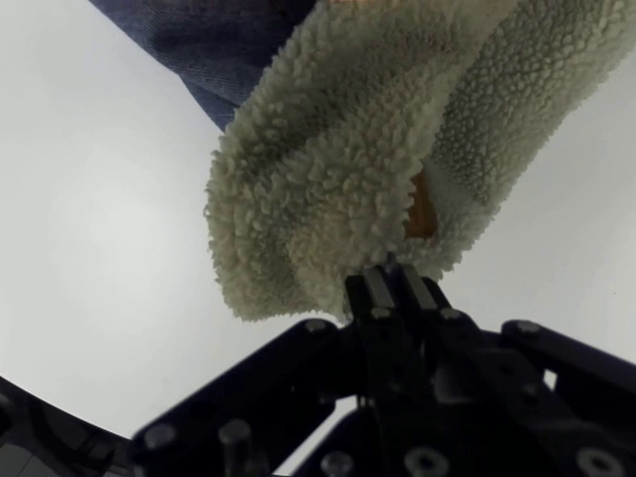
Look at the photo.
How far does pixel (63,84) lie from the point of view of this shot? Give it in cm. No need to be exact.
42 centimeters
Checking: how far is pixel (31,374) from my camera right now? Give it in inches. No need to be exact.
29 inches
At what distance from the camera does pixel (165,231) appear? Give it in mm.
492 millimeters
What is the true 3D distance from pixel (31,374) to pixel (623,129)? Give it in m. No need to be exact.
0.85 meters
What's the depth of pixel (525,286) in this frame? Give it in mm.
426 millimeters
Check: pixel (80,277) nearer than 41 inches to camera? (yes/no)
Yes
